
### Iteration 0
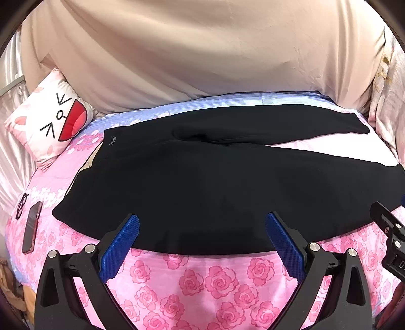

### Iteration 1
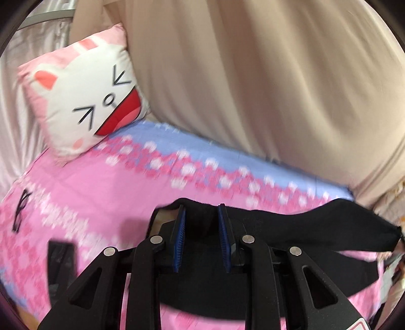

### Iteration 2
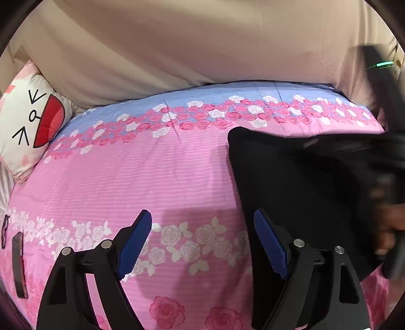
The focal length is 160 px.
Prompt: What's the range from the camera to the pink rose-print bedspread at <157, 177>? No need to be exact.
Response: ~9 inches.

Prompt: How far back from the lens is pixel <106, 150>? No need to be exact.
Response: ~11 inches.

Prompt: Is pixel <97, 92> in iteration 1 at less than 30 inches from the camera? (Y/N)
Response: Y.

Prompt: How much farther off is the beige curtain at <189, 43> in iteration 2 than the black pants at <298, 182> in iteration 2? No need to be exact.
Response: ~4 inches.

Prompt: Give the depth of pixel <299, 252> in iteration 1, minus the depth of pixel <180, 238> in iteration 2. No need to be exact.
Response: -4 inches.

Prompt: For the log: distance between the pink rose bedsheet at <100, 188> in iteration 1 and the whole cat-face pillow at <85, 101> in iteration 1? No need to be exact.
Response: ~9 inches.

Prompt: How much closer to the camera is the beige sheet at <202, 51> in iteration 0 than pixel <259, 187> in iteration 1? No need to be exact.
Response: 4 inches.

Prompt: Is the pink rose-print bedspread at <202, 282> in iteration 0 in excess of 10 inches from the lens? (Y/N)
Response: N.

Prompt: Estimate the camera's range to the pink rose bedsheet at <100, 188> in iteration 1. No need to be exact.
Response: ~12 inches.

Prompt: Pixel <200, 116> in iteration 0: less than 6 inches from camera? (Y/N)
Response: N.

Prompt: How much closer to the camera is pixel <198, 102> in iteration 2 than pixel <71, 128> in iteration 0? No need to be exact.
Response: 4 inches.

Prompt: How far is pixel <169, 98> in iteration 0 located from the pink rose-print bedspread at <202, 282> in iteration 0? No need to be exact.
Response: ~21 inches.

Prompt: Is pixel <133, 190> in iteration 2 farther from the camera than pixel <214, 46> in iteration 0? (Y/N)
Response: N.

